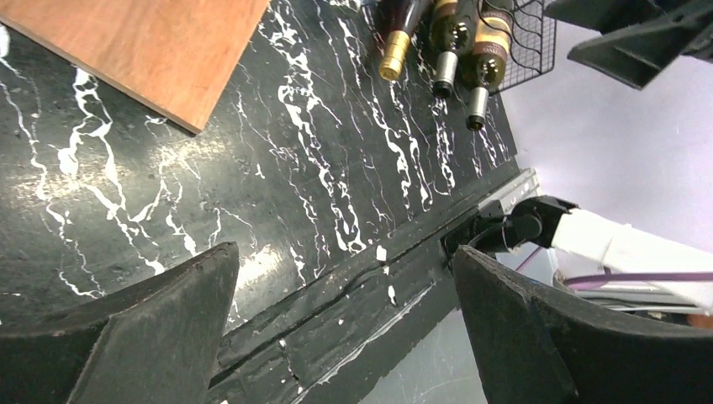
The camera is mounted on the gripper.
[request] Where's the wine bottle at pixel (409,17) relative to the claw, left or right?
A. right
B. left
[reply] A.
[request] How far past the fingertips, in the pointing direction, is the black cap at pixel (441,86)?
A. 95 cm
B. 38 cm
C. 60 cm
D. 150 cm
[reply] B.
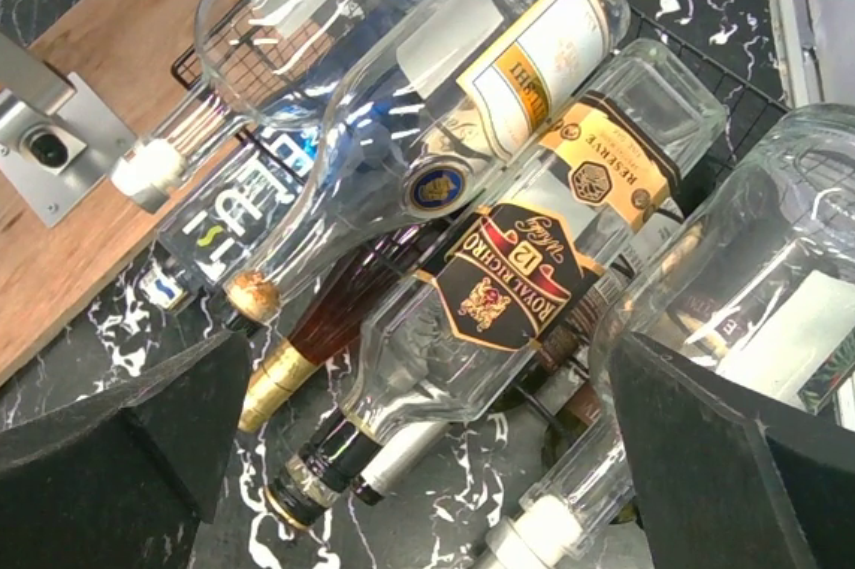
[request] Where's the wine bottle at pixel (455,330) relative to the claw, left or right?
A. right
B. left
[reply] A.
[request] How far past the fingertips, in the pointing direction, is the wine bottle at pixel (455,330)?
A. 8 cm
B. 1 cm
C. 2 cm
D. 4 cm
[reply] A.
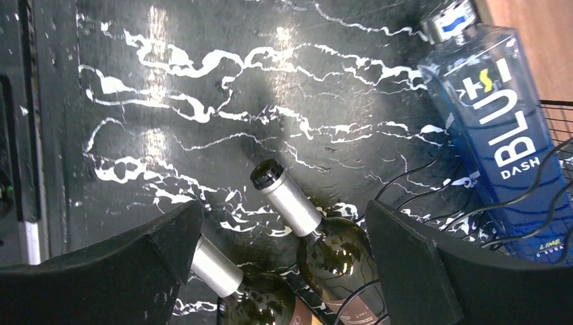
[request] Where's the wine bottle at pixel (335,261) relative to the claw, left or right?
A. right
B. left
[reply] A.
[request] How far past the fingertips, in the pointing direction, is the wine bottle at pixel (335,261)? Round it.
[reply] 2 cm
